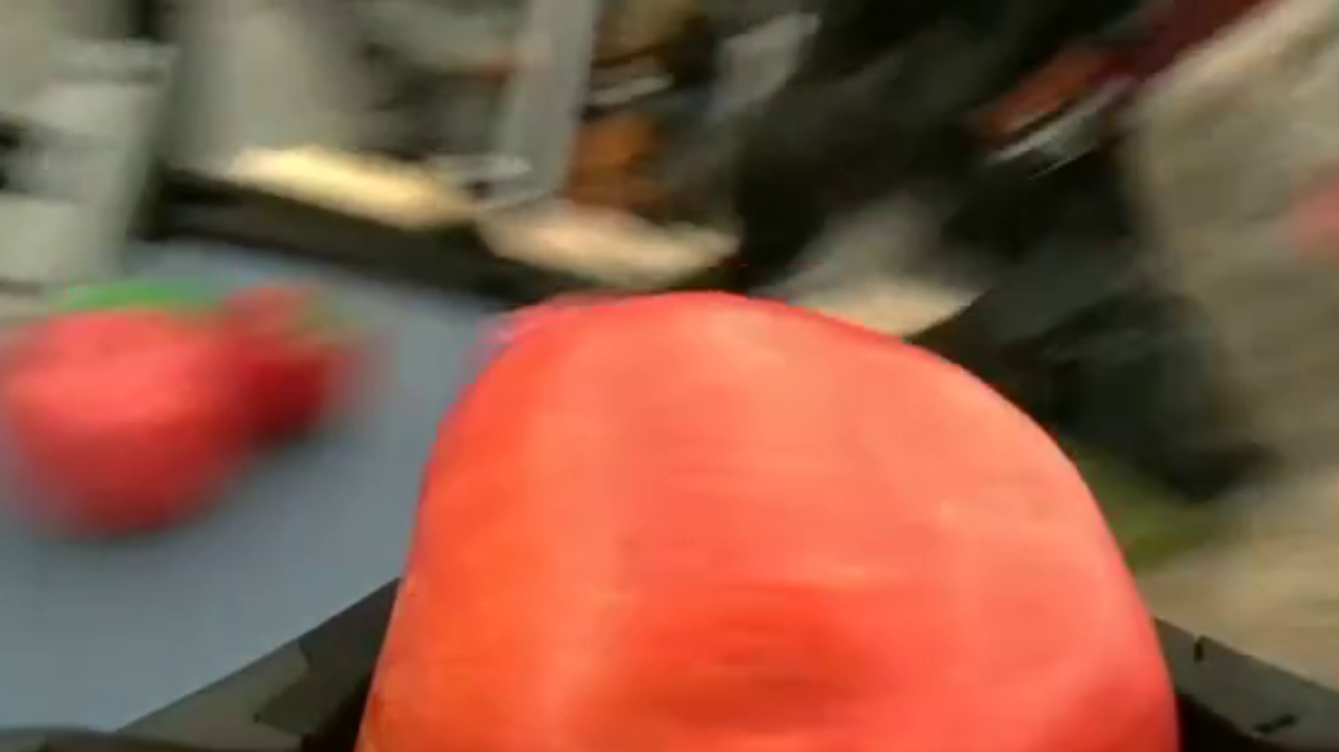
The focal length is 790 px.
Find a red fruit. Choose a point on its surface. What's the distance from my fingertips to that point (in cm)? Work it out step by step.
Where the fingertips would meet: at (710, 572), depth ≈ 10.9 cm
Red fruit: at (105, 394), depth ≈ 26.3 cm
Forward = object depth - fingertip depth = 26.3 - 10.9 = 15.4 cm
Right of the fingertips ≈ -18.7 cm
Down from the fingertips ≈ -3.3 cm
Straight-line distance = √(forward² + right² + down²) = √(15.4² + (-18.7)² + (-3.3)²) = 24.4 cm
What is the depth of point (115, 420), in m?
0.265
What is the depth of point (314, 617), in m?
0.291
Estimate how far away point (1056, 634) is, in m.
0.061
